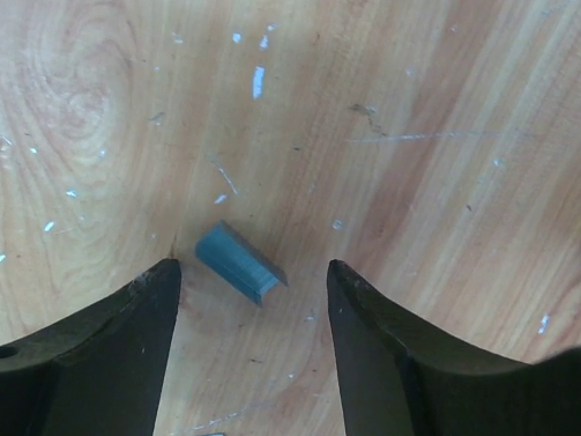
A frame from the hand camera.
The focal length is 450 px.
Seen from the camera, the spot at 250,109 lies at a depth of 13.1 cm.
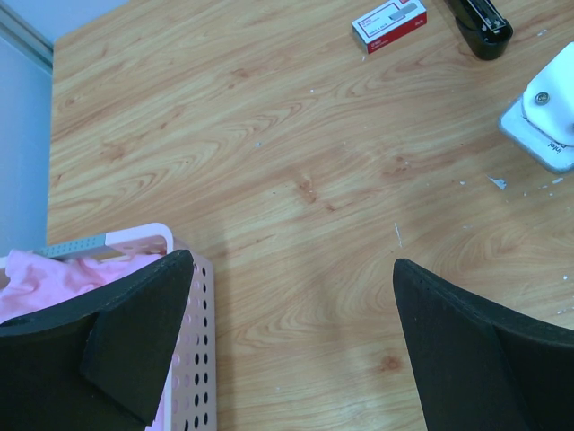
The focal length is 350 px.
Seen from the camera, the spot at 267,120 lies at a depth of 38.5 cm.
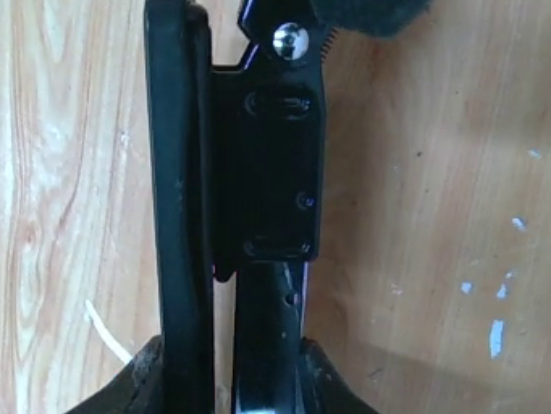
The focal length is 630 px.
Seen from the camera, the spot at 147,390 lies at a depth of 10.6 cm.
